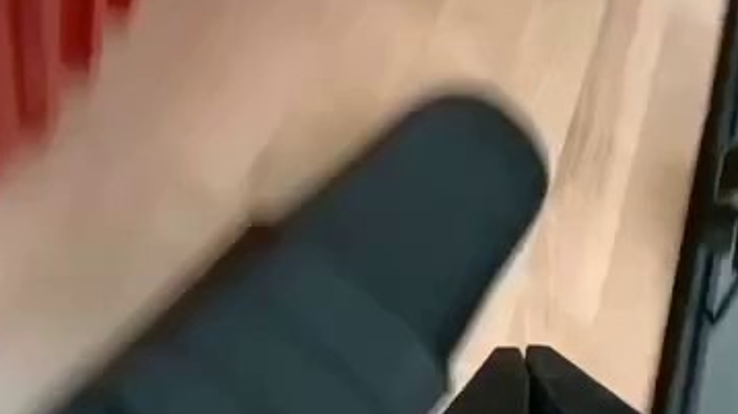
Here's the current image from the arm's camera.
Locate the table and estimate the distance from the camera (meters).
(588, 190), 0.375 meters

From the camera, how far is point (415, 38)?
0.362 meters

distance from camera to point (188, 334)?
0.213 meters

